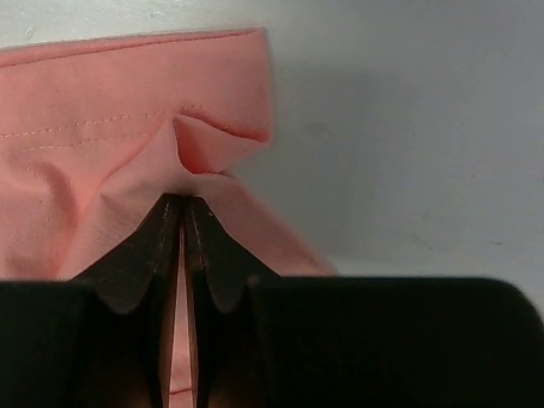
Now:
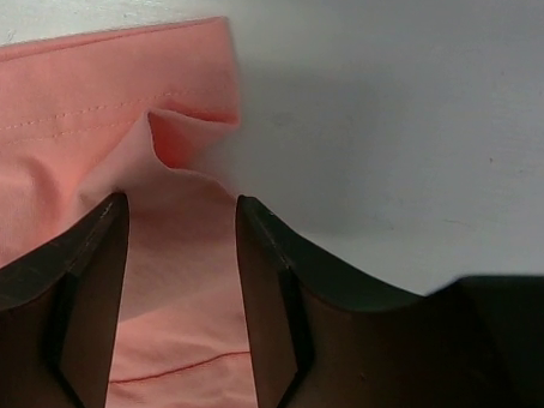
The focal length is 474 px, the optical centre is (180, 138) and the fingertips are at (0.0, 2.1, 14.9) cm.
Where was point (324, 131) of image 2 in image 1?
[359, 145]
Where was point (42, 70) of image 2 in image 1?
[64, 74]
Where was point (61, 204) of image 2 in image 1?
[79, 213]
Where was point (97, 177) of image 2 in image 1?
[118, 185]
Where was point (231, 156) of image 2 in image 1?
[260, 174]
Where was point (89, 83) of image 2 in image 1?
[113, 90]
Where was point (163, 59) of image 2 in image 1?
[194, 69]
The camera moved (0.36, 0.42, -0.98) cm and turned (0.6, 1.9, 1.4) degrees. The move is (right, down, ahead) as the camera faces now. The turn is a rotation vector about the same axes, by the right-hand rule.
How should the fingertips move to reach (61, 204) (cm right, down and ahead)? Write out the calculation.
Same point in image 1: (79, 213)
Lens distortion: small
Corrected for the turn = (79, 213) rotated by (-0.6, -1.9, -1.4) degrees = (64, 221)
Shift in y = 221 - 204 = 17 px
Pixels from centre = 221 - 138 = 83 px
Depth = (focal length * move down - pixels from centre * move ahead) / shift = (474 * 0.42 - 83 * (-0.98)) / 17 = (199.08 - (-81.34)) / 17 = 280.42 / 17 = 16.5 cm
Right of the camera = (x - centre x) * depth / focal length = (61 - 180) * 16.5 / 474 = -4.1 cm
Down from the camera = (y - centre y) * depth / focal length = (204 - 138) * 16.5 / 474 = 2.3 cm
From the fingertips = (right, down, depth) - fingertips = (-4.1, 2.3, 16.5) - (0.0, 2.1, 14.9) = (-4.1, 0.2, 1.6) cm
Between the fingers? maybe
